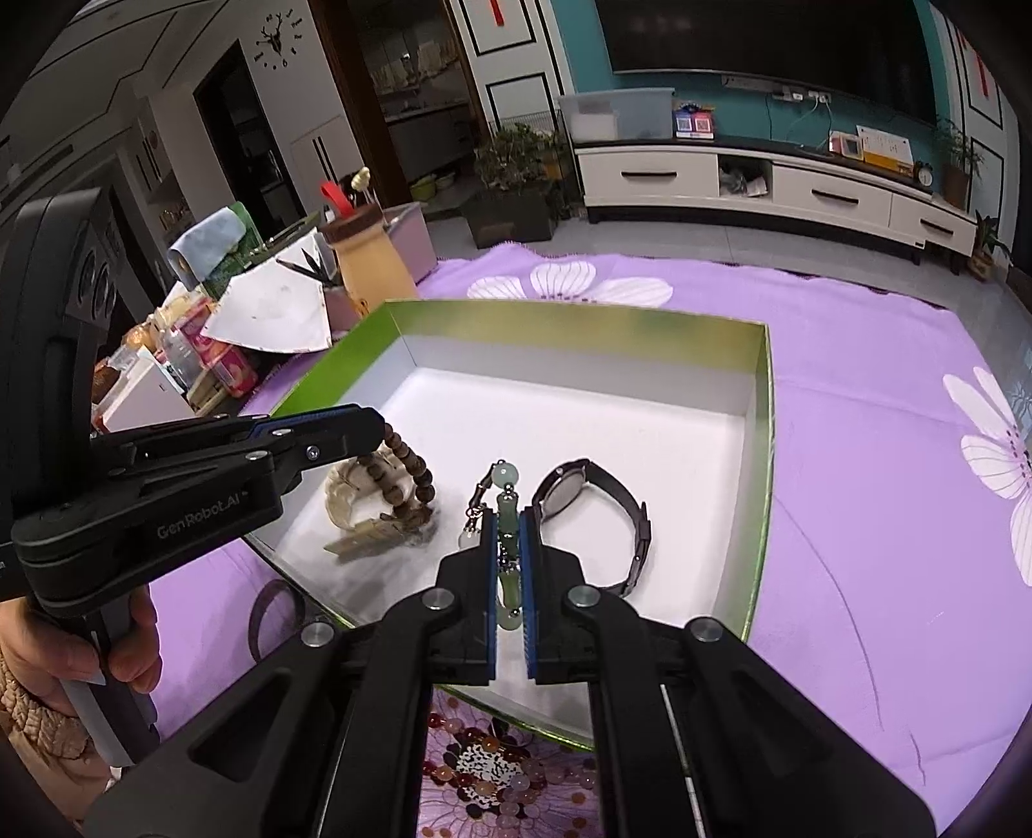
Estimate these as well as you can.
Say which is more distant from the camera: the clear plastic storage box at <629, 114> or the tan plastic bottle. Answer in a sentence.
The more distant is the clear plastic storage box.

